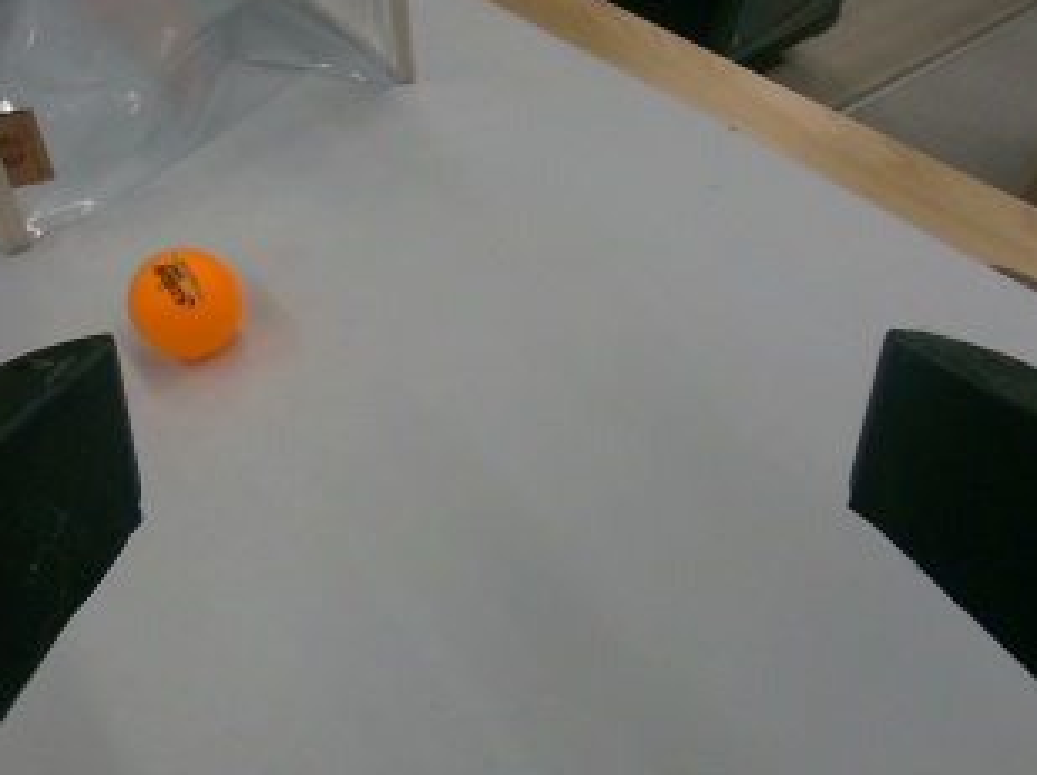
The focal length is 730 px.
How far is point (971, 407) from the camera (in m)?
0.073
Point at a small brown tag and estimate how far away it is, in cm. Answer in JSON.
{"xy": [25, 159], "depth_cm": 29.3}
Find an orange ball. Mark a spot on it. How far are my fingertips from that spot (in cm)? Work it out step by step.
Where the fingertips would meet: at (498, 428), depth ~ 11.2 cm
Orange ball: at (182, 290), depth ~ 25.0 cm
Ahead = object depth - fingertip depth = 25.0 - 11.2 = 13.8 cm
Right of the fingertips ~ -9.7 cm
Down from the fingertips ~ -3.7 cm
Total distance = sqrt(ahead**2 + right**2 + down**2) = sqrt(13.8**2 + (-9.7)**2 + (-3.7)**2) = 17.3 cm
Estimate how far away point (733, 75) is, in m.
0.458
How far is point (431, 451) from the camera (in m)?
0.253
